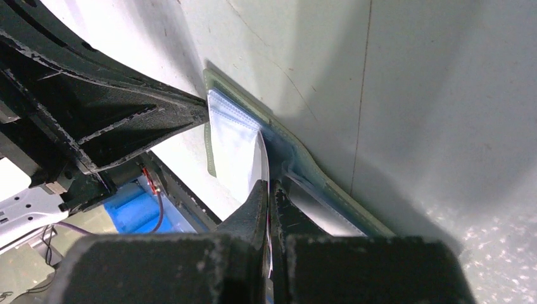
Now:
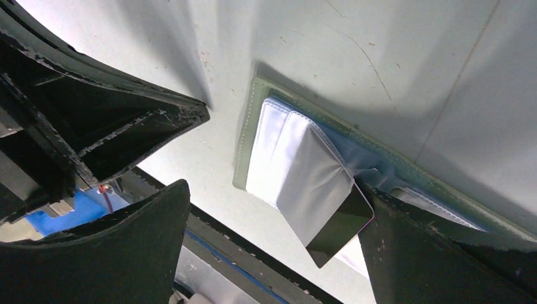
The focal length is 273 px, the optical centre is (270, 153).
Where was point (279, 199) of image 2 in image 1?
hidden
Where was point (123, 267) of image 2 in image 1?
on the gripper
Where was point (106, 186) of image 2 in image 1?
[158, 189]
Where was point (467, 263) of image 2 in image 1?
on the gripper
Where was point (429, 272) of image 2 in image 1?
on the gripper
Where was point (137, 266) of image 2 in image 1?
on the gripper
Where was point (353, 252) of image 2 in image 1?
hidden
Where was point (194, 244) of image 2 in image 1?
hidden
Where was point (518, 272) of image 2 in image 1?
on the gripper
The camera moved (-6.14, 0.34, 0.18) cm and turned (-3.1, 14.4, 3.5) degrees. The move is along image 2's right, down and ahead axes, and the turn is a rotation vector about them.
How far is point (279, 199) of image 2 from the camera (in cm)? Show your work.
Same point in image 1: hidden, so can't triangulate
Depth ≈ 18.6 cm
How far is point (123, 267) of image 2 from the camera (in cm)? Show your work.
Same point in image 1: it moves with the camera, so can't triangulate
Depth ≈ 8.2 cm
